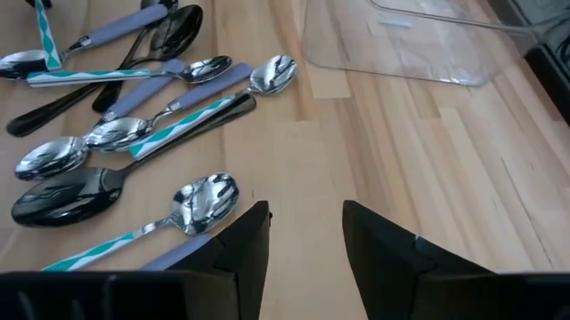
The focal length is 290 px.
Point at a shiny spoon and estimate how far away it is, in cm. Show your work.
Pixel: (202, 70)
Edges: (31, 86), (228, 68)
Span in the image = √((228 − 31)² + (86 − 68)²) = 198 px
True span ≈ 17.6 cm
Depth = focal length × true span / span in the image = 290 × 17.6 / 198 = 25.8 cm
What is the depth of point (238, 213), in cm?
24.1
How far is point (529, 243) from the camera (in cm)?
26.4
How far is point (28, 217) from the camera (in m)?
0.194
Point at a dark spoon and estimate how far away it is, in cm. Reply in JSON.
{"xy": [179, 28], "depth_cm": 29.1}
